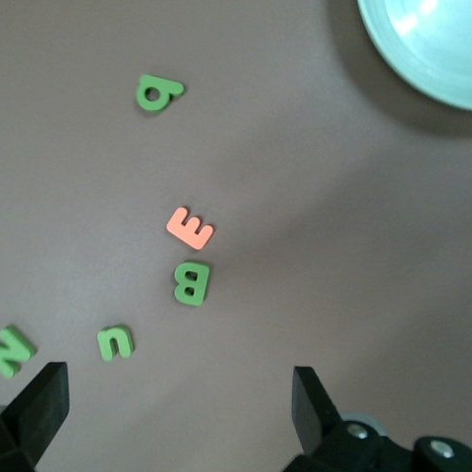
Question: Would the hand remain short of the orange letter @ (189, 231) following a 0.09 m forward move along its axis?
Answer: Yep

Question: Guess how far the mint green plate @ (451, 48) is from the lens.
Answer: Approx. 0.268 m

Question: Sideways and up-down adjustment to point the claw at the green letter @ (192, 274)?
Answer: Right: 0.001 m, then up: 0.024 m

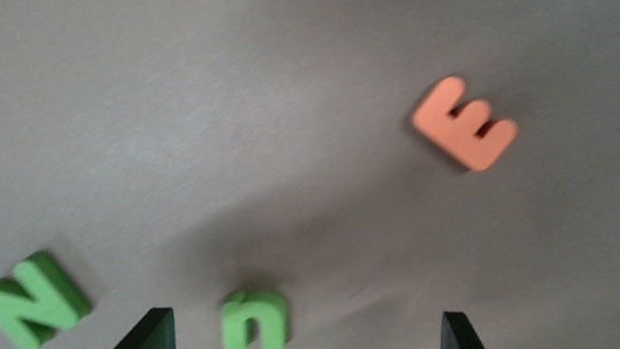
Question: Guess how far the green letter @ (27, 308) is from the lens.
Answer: Approx. 0.172 m

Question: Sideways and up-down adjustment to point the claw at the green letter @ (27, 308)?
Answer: Left: 0.108 m, then up: 0.006 m

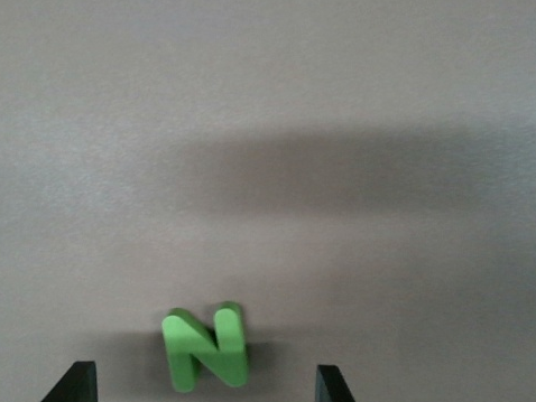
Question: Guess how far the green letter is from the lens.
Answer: Approx. 0.167 m

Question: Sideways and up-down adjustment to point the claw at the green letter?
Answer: Left: 0.006 m, then up: 0.016 m

